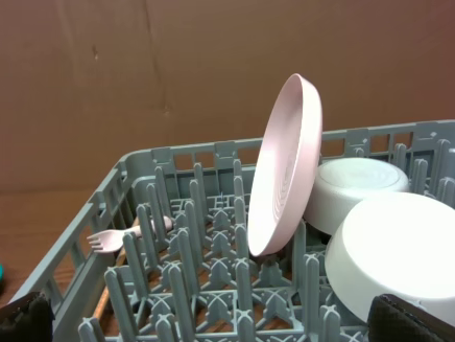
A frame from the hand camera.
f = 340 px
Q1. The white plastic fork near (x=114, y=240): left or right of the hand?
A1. left

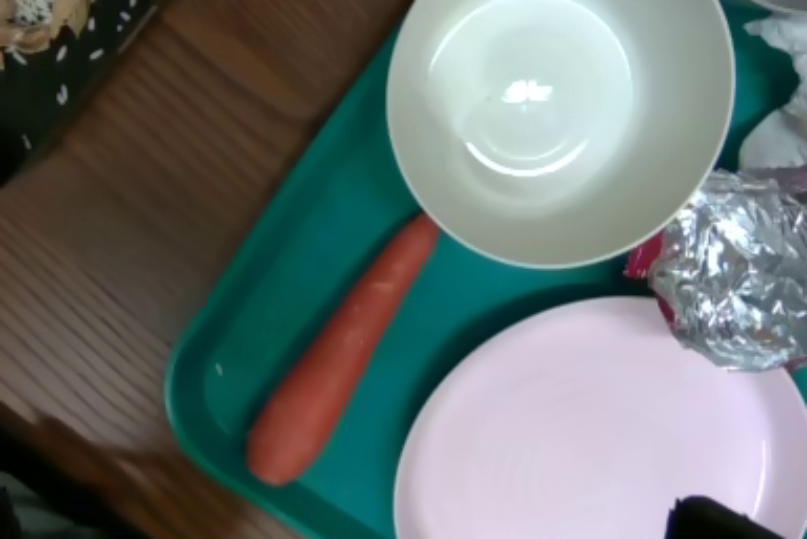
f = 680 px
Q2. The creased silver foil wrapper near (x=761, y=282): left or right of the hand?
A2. right

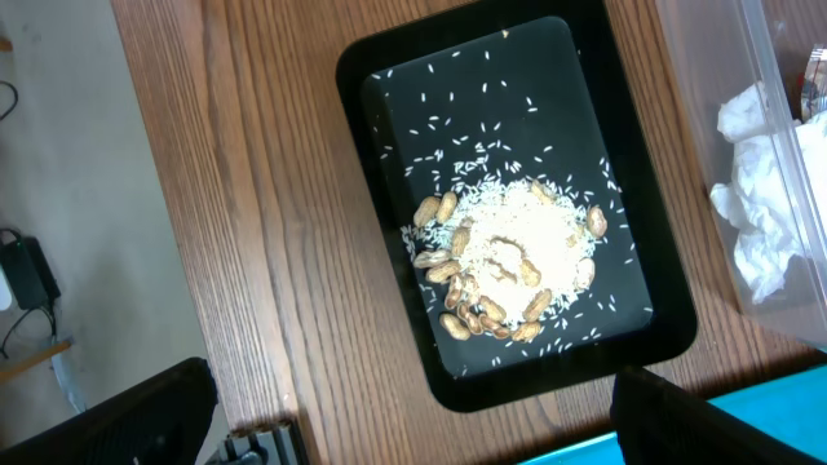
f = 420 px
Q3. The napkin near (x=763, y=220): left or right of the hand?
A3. right

